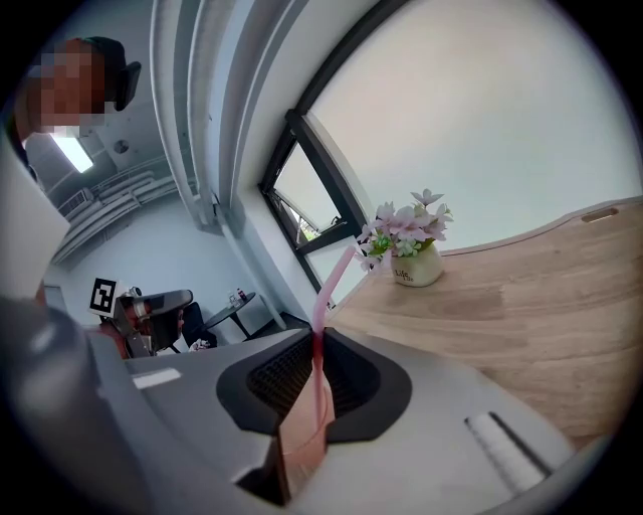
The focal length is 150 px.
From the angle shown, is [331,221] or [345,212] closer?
[345,212]

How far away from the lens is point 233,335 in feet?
6.187

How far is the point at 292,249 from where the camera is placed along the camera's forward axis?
1.639m

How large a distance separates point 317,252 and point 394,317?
122.5 cm

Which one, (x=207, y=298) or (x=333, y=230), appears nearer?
(x=333, y=230)

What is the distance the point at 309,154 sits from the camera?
33.70 inches

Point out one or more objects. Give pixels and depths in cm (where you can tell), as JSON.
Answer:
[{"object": "cup", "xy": [303, 433]}, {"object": "flower vase", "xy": [413, 264], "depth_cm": 29.3}, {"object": "pink straw", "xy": [320, 310]}]

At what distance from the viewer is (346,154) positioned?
0.804 m

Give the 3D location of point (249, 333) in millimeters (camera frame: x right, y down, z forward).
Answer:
(-1071, 1170, 2001)

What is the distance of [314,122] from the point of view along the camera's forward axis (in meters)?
0.813

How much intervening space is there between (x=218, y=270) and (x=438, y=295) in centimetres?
253.9

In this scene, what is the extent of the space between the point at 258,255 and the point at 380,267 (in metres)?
1.824

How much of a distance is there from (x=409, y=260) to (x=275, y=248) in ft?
4.626

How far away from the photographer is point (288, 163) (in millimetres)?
1183

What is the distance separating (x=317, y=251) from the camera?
146.4cm

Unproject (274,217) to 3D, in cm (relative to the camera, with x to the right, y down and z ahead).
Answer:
(-51.0, -40.5, 159.4)

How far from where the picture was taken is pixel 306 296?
1.630 metres

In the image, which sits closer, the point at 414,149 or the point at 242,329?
the point at 414,149
